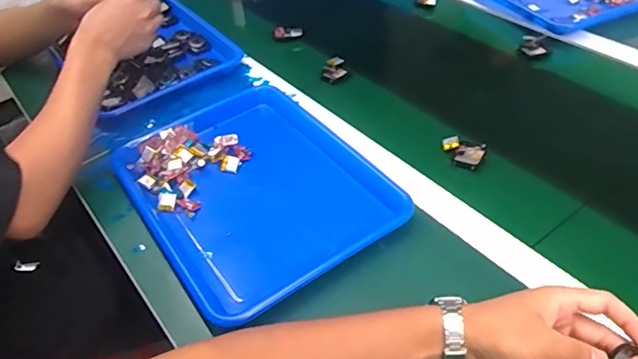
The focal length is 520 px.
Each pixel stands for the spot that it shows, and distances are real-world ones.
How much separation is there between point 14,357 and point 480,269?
613 millimetres

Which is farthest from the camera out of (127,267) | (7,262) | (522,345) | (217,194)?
(7,262)

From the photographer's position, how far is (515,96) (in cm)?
139.8

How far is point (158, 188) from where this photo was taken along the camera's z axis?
630 millimetres

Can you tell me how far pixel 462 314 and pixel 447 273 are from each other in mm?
147

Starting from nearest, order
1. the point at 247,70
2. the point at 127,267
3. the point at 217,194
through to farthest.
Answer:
the point at 127,267
the point at 217,194
the point at 247,70

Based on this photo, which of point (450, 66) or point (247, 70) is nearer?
point (247, 70)

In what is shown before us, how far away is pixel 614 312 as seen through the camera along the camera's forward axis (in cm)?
39.8

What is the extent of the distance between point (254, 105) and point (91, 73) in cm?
21.2

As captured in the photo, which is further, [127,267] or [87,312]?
[87,312]

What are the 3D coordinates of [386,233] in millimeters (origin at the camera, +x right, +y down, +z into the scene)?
(69, 56, 534)

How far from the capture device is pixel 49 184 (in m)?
0.606

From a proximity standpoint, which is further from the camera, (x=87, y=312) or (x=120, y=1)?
(x=87, y=312)

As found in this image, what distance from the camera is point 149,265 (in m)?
0.563

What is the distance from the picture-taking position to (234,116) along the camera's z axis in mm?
728

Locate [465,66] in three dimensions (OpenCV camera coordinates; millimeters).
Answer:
(388, -300, 1381)

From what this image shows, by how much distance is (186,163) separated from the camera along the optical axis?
2.140 ft

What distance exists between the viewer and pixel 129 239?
0.590m

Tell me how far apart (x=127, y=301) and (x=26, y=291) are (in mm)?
134

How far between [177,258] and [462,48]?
1.049 m

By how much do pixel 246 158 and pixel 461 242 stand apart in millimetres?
281

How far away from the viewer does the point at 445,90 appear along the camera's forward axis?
145.9 cm

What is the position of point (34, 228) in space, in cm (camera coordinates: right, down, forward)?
(-32.6, 5.7, 59.7)
